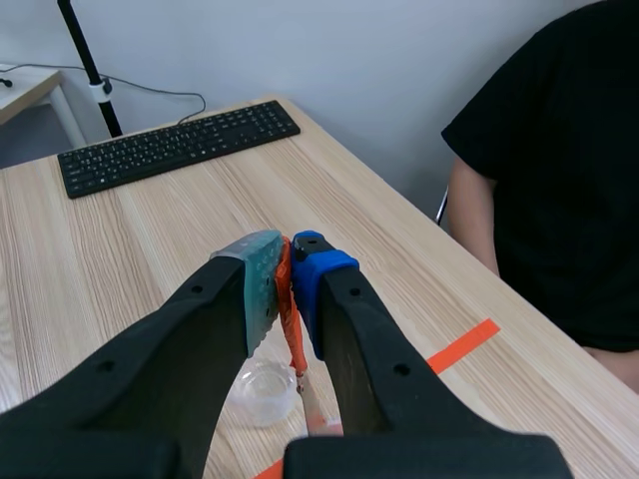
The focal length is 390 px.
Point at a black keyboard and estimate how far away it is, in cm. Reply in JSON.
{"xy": [101, 167], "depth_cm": 66.2}
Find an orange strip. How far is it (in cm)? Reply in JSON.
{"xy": [440, 361], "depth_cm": 45.6}
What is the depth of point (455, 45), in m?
0.758
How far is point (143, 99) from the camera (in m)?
0.935
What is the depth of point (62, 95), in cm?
95.1
